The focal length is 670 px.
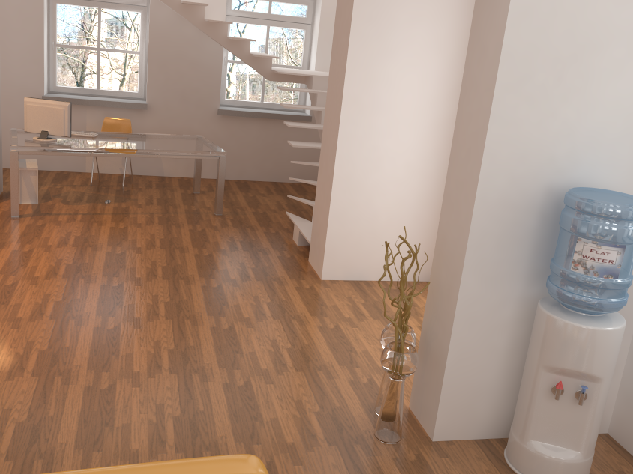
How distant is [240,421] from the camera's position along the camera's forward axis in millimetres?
3681

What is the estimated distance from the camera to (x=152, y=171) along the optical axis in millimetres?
9215

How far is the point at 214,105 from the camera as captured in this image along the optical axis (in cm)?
914

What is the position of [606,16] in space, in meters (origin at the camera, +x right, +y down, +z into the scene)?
(1.38, -1.05, 3.19)

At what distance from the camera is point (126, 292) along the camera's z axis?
5.21 metres

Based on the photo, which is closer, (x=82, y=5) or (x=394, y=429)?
(x=394, y=429)

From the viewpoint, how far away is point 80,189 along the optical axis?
8079 mm

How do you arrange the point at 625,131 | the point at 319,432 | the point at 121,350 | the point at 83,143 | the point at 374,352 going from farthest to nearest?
the point at 83,143 > the point at 374,352 > the point at 121,350 > the point at 319,432 > the point at 625,131

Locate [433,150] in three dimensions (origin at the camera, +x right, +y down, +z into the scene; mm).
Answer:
(1021, -763, 5847)

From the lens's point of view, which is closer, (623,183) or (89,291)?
(623,183)

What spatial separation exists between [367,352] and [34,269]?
9.39 ft

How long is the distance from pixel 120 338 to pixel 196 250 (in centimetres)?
200

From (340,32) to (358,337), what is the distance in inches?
101

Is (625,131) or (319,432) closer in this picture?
(625,131)

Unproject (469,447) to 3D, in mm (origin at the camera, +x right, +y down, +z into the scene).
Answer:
(840, 1155, 3697)

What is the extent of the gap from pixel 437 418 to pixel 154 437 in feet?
4.97

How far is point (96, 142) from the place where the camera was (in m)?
7.13

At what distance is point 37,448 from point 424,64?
13.5 feet

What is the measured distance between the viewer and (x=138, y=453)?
3308 millimetres

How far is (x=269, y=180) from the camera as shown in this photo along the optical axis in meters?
9.66

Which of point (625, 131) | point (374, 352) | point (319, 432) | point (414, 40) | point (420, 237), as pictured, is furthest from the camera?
point (420, 237)

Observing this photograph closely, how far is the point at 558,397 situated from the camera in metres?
3.30

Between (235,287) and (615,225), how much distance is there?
3.26 metres
